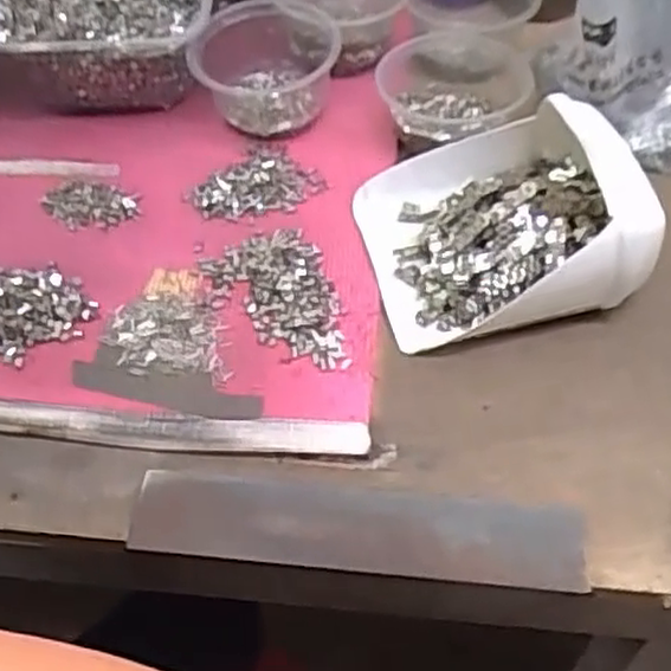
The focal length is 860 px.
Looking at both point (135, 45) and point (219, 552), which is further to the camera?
point (135, 45)

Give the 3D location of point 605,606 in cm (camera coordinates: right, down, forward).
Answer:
(14.6, 14.7, 46.3)

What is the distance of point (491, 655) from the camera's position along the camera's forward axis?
0.808 meters

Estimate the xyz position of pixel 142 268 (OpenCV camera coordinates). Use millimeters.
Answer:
(-131, -46, 584)

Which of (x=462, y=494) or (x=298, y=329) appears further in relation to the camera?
(x=298, y=329)

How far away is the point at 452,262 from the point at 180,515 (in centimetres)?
23.6

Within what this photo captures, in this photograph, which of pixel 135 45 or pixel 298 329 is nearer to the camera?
pixel 298 329

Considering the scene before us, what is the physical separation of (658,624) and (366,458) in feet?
0.612

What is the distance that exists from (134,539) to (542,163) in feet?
1.200

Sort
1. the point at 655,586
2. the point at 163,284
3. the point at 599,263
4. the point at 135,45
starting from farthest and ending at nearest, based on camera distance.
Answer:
the point at 135,45 → the point at 163,284 → the point at 599,263 → the point at 655,586

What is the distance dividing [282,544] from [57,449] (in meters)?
0.150

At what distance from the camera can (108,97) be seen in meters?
0.666

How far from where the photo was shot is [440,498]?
1.573 feet

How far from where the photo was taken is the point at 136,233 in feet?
1.997

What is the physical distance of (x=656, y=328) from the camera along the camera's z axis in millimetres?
568

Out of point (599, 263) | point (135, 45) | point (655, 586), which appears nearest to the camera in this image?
point (655, 586)

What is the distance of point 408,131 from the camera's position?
644 mm

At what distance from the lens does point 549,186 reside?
0.572 meters

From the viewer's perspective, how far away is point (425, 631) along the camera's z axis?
79.2cm

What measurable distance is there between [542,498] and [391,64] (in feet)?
1.183

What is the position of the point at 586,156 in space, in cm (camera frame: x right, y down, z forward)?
(16.5, -11.8, 56.3)

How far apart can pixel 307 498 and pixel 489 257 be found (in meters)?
0.196

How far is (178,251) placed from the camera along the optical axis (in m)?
0.593
